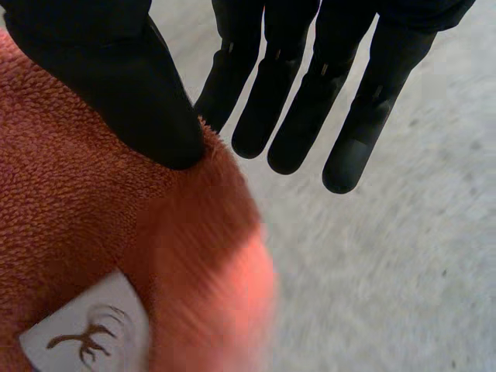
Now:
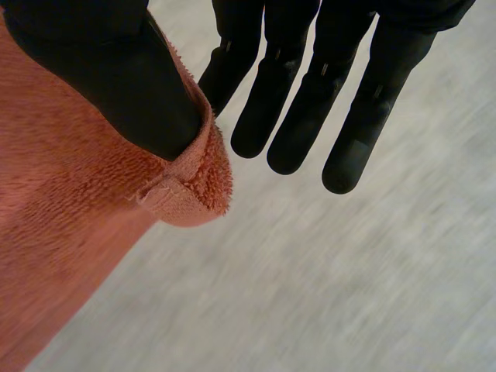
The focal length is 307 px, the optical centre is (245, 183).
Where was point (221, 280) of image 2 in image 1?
[373, 279]
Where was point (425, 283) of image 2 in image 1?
out of view
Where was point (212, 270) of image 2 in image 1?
[363, 267]
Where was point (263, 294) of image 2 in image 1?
[423, 300]
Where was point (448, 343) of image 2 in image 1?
out of view
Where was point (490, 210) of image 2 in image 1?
out of view
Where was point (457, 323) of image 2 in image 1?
out of view
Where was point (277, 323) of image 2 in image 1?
[441, 336]
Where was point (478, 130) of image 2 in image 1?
out of view
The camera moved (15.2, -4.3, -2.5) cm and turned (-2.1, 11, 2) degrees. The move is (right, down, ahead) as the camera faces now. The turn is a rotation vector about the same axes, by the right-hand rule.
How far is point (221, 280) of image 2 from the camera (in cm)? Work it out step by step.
Same point in image 1: (373, 279)
Lens distortion: small
With the camera's turn undone = (373, 279) rotated by (2.1, -11, -2) degrees = (310, 258)
Parallax in x = 310 - 221 = 89 px
Pixels from centre = 310 - 245 = 65 px
Depth = (focal length * move right - pixels from centre * move ahead) / parallax = (307 * 15.2 - 65 * (-2.5)) / 89 = (4666.4 - (-162.5)) / 89 = 4828.9 / 89 = 54.3 cm
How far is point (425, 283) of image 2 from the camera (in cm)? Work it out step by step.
Same point in image 1: out of view, so can't triangulate
Depth by eye: about 51.2 cm
